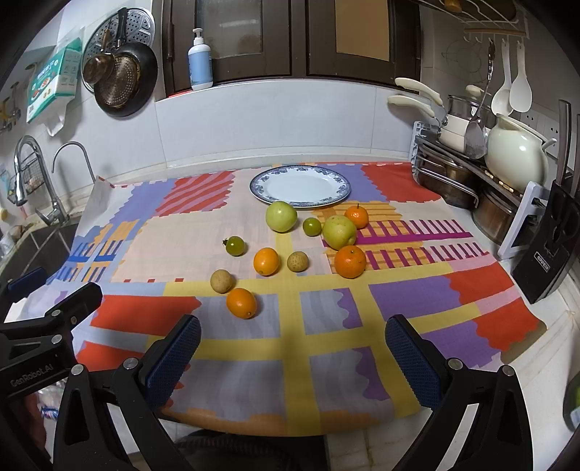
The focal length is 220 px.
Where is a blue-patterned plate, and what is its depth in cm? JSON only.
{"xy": [301, 185], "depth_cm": 49.0}
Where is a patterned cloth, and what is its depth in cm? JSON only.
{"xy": [309, 367], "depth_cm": 19.2}
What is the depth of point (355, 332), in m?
0.218
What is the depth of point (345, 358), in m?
0.196
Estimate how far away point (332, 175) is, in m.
0.518
